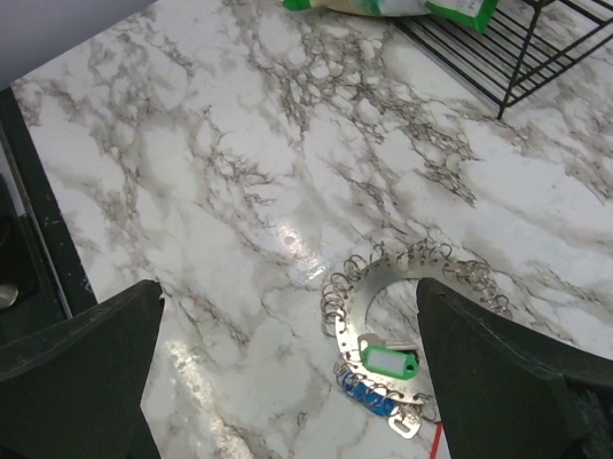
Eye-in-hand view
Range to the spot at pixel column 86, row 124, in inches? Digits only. 23.4
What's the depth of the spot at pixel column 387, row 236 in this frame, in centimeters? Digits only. 45.5
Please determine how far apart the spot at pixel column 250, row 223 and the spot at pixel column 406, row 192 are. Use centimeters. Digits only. 16.9
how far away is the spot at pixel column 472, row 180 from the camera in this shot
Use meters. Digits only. 0.467
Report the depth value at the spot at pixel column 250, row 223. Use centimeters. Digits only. 48.6
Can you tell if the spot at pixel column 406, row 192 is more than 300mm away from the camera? yep
